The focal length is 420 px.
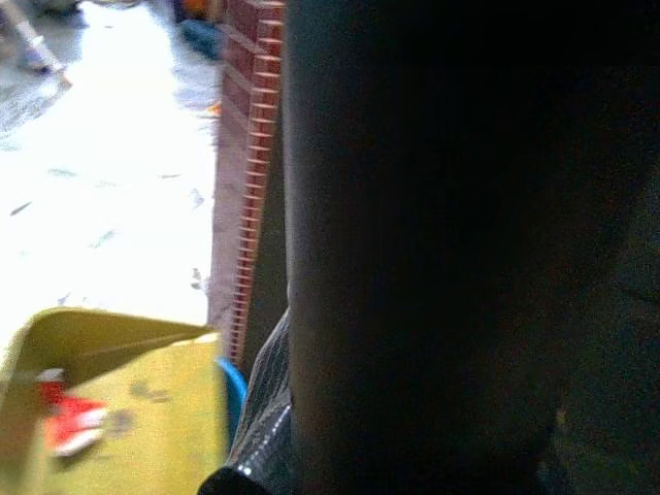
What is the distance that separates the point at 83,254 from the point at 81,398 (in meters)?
0.681

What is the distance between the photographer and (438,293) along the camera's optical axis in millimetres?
62

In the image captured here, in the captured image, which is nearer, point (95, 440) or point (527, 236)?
point (527, 236)

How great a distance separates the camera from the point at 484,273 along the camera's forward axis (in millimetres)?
60

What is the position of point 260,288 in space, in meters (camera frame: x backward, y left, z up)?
(-0.687, 0.113, -0.074)

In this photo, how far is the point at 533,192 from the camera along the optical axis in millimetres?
55

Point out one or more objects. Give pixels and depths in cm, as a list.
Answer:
- red scrap [70,422]: 53.6 cm

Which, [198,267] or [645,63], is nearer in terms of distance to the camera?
[645,63]

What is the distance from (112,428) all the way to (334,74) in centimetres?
62.2

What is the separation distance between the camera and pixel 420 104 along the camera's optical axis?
0.176 feet

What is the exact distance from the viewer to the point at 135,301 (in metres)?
1.027

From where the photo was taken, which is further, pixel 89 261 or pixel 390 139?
pixel 89 261

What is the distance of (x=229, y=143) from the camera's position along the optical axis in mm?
597

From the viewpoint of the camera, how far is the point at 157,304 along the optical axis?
103.0cm

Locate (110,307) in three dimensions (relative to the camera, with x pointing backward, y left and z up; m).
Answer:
(-0.998, 0.521, -0.155)

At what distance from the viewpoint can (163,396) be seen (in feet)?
1.904

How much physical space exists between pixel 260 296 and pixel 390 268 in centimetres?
65.2

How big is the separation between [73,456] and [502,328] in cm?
61.9
